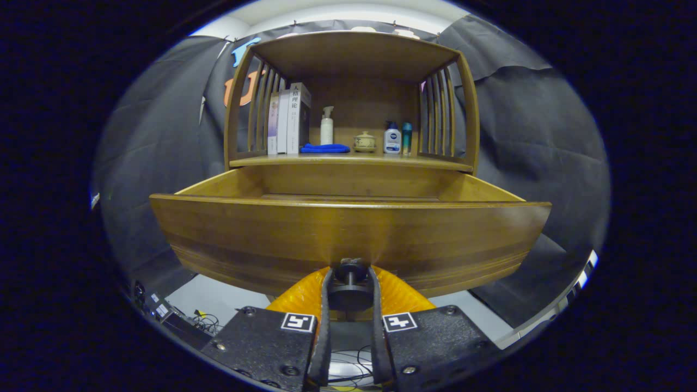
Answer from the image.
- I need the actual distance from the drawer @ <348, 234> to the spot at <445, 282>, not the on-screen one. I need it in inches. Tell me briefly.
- A string stretched from the drawer @ <348, 234> to the spot at <445, 282> would measure 5.3 inches.
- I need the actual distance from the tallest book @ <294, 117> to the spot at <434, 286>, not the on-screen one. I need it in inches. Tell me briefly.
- A string stretched from the tallest book @ <294, 117> to the spot at <434, 286> would measure 21.7 inches.
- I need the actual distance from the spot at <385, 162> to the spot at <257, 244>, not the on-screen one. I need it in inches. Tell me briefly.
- A string stretched from the spot at <385, 162> to the spot at <257, 244> would measure 10.3 inches.
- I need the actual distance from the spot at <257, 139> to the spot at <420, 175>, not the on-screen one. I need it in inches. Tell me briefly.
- A string stretched from the spot at <257, 139> to the spot at <420, 175> would measure 18.5 inches.
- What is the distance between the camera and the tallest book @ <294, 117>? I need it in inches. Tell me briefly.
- The z-distance from the camera to the tallest book @ <294, 117> is 17.5 inches.
